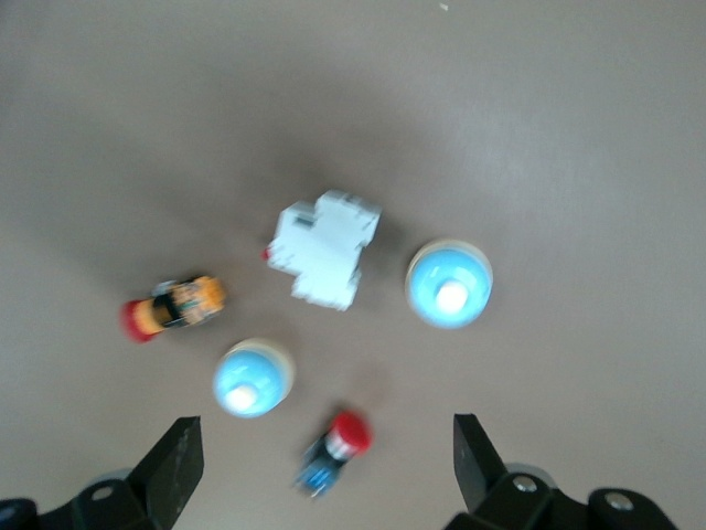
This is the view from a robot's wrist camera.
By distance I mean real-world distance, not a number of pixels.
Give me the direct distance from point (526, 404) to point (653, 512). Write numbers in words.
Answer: eleven inches
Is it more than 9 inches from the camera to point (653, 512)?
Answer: no
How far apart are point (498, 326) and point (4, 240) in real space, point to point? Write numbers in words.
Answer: seventeen inches
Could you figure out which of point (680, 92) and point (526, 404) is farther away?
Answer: point (526, 404)
